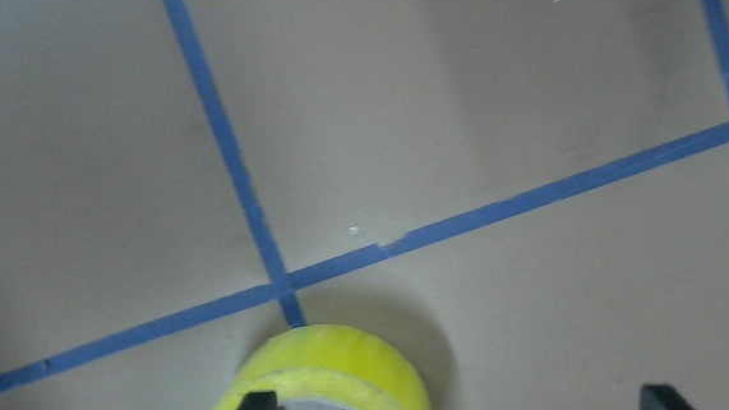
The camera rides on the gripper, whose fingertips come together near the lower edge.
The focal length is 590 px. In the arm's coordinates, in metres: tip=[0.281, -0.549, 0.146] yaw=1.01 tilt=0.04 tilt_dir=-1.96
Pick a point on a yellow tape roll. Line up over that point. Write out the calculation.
Yellow tape roll: at (341, 365)
Going straight down, the gripper lands at: (447, 271)
Offset right in the picture ≈ -0.050 m
Offset up in the picture ≈ -0.035 m
Picture right, in the arm's axes = (cos(yaw), sin(yaw)) = (cos(1.01), sin(1.01)) = (0.532, 0.847)
Picture up, in the arm's axes = (-sin(yaw), cos(yaw)) = (-0.847, 0.532)
Move = offset right × picture right + offset up × picture up = -0.050 × (0.532, 0.847) + (-0.035) × (-0.847, 0.532) = (0.003, -0.061) m
Goal = tip + move = (0.281, -0.549) + (0.003, -0.061) = (0.284, -0.610) m
Length of the move = √(0.003² + (-0.061)²) = 0.061 m
Lined up already (within 0.02 m)? 0.061 ≥ 0.02, so no
